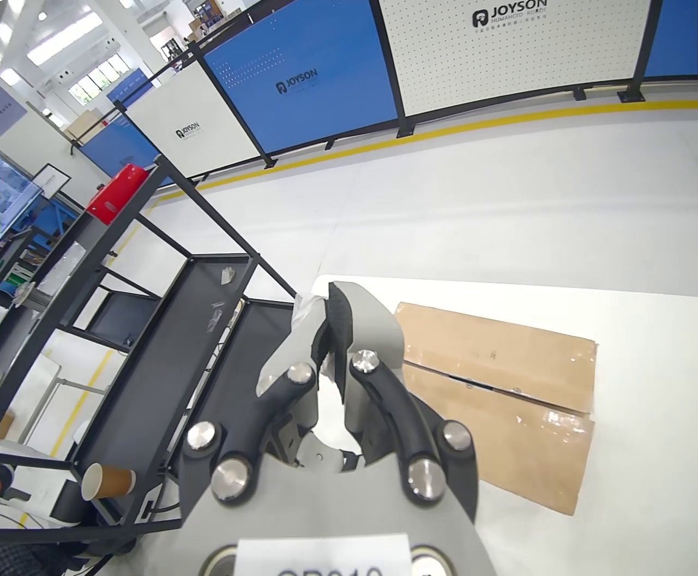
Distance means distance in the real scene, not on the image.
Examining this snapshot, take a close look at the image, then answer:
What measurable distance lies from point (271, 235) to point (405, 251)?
1.152 meters

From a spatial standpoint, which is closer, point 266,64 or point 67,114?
point 266,64

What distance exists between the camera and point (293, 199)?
2315 mm

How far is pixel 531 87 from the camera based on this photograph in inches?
65.52

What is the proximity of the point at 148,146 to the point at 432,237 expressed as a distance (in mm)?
3463

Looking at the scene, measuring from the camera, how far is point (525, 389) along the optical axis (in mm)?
364

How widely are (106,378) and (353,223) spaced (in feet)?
7.498

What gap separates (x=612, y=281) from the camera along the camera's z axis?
1.068m

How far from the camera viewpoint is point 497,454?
34.8 centimetres

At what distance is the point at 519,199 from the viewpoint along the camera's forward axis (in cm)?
145.6

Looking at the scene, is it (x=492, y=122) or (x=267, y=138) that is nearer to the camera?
(x=492, y=122)

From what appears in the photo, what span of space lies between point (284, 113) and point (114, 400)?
8.235ft

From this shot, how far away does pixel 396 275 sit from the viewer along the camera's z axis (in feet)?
4.941

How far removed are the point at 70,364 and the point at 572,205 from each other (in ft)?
13.529

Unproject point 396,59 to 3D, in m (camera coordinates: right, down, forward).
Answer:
(0.379, -1.637, 1.756)

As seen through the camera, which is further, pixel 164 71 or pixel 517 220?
pixel 164 71

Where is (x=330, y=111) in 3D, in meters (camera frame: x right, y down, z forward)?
(-0.110, -1.556, 2.231)

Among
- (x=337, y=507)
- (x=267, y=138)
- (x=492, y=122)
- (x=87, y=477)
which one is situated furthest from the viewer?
(x=267, y=138)

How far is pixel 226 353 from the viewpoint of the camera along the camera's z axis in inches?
45.72

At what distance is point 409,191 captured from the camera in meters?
1.821

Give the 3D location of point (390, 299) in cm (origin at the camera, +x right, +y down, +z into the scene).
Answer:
(12.8, 2.8, 72.8)

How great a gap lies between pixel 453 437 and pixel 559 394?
39.5 centimetres

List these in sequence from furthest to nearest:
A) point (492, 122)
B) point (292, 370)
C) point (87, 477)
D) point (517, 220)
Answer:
point (492, 122), point (517, 220), point (87, 477), point (292, 370)
